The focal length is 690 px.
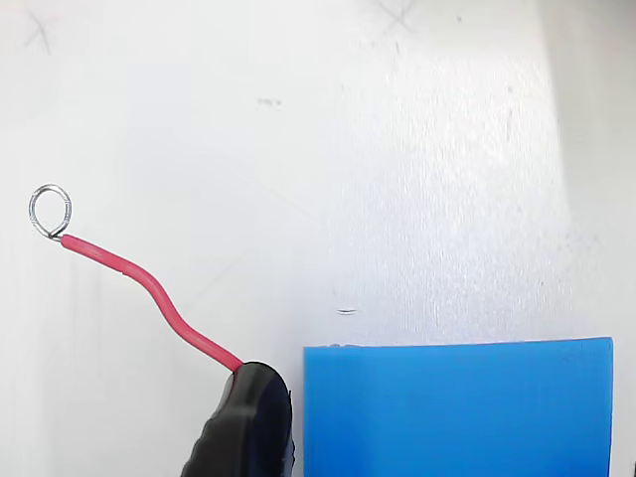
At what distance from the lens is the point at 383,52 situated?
170 mm

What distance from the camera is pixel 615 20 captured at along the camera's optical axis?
174mm

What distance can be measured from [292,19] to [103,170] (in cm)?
6.3

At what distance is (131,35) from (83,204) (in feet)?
0.16

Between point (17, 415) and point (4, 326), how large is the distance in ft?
0.08

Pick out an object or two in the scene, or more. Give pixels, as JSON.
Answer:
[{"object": "red wire", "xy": [150, 288]}, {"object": "small ring", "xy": [50, 213]}, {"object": "blue cube", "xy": [457, 407]}, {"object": "white table", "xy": [298, 150]}]

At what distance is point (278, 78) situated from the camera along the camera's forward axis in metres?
0.17

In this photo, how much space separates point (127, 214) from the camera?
0.531 ft

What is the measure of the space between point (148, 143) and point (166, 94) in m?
0.01

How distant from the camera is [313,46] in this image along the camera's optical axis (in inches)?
6.71

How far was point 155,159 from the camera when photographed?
0.540 ft

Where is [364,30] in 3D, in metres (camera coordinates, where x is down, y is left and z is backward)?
(-0.055, -0.007, -0.171)

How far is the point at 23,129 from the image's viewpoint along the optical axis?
167mm

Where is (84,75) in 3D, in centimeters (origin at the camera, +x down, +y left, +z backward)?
(-4.5, 6.8, -16.9)

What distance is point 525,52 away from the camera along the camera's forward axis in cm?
17.1
